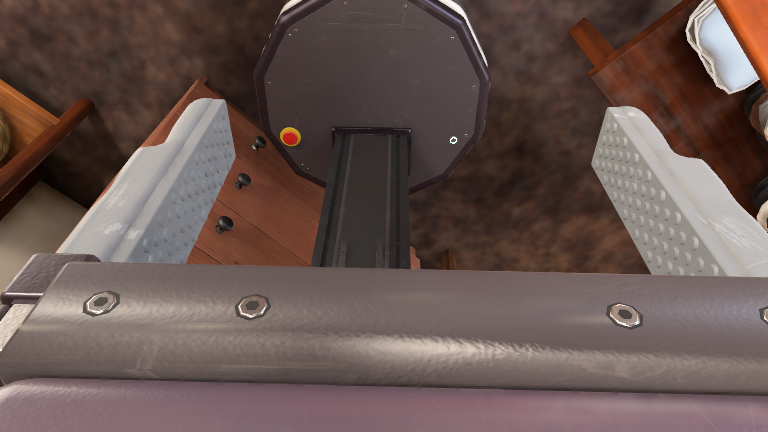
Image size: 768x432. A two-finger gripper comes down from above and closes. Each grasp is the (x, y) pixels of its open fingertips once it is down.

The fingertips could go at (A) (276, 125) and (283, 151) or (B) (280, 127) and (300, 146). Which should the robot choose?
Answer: B

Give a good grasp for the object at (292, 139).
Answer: [[278, 132], [302, 141]]

